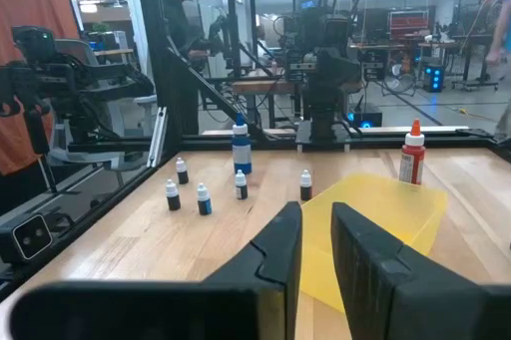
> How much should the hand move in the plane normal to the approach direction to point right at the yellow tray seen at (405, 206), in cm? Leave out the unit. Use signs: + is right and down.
+14.0, +12.6
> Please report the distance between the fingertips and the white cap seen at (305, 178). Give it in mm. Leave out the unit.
402
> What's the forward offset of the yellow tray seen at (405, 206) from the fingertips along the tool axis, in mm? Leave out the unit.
267
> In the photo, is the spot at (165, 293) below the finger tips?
yes
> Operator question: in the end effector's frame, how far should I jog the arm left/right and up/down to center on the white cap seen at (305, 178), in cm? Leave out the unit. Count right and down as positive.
+2.1, +13.2
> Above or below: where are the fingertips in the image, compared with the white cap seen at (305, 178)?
below
